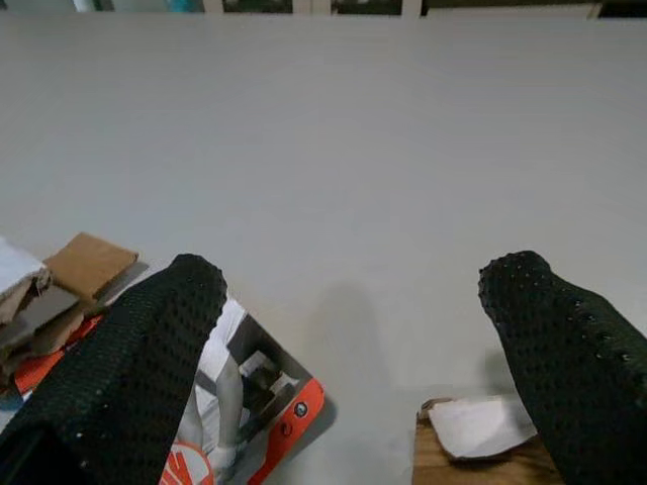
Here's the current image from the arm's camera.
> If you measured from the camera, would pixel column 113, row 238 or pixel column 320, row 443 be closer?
Pixel column 320, row 443 sits closer.
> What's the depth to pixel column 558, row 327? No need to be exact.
Its depth is about 73 mm.
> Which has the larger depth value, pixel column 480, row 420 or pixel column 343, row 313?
I'd go with pixel column 343, row 313.
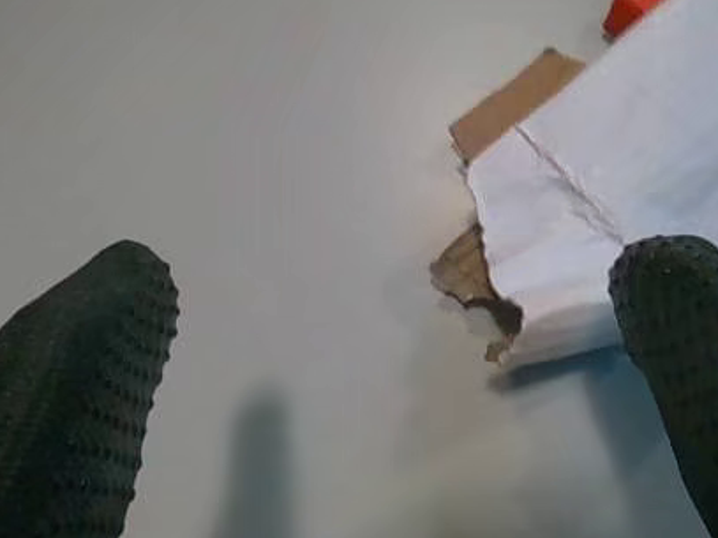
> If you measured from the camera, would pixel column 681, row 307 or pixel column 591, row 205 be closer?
Pixel column 681, row 307 sits closer.
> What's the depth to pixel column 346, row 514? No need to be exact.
Its depth is about 150 mm.
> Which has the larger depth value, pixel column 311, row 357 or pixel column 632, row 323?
I'd go with pixel column 311, row 357.
